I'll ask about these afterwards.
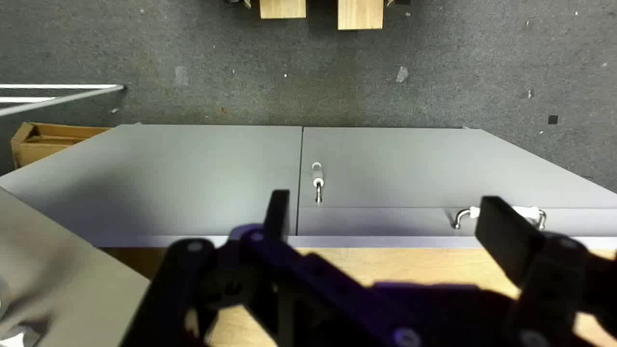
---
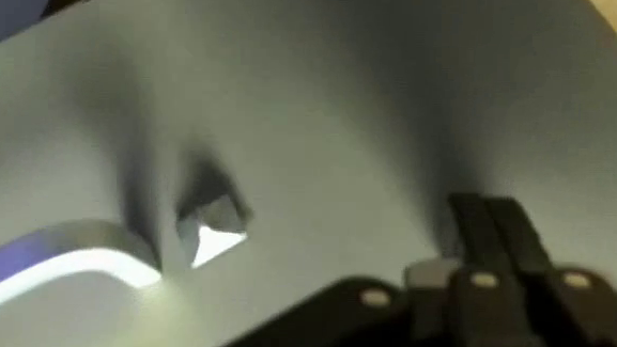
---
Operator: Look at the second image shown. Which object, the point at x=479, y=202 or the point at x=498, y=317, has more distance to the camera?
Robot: point at x=479, y=202
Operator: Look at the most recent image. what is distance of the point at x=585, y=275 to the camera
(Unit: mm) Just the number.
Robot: 129
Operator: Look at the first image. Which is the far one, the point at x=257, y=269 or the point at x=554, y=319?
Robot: point at x=257, y=269
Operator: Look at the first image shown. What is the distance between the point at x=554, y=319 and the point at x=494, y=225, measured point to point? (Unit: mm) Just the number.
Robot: 74
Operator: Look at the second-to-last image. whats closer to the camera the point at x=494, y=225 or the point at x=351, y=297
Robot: point at x=351, y=297
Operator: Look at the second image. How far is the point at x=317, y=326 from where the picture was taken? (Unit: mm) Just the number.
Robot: 116
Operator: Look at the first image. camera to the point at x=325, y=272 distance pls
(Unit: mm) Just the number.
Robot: 95
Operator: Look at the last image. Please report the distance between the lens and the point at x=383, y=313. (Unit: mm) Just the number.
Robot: 119
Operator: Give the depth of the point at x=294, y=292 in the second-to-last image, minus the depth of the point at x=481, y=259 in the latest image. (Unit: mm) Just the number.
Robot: -48
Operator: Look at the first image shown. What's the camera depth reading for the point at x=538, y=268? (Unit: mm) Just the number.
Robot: 97
